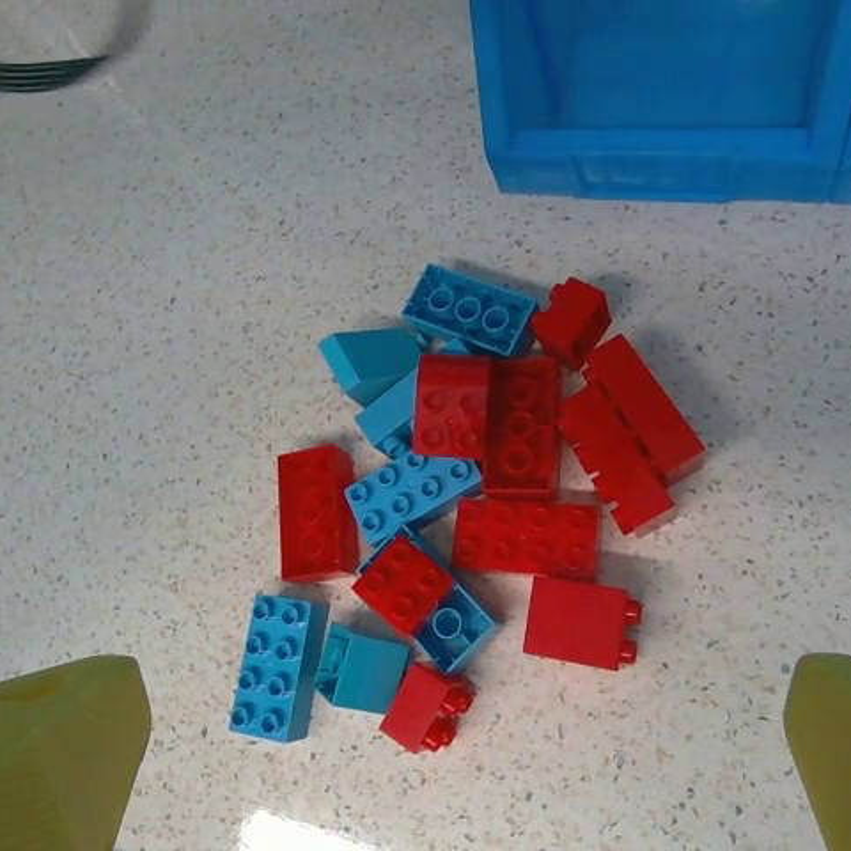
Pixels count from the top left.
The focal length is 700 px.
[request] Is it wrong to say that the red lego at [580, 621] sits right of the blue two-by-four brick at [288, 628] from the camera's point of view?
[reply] No
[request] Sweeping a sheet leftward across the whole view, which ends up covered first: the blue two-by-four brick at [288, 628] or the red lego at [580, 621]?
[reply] The red lego
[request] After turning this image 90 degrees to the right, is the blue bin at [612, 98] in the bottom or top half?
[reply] Bottom
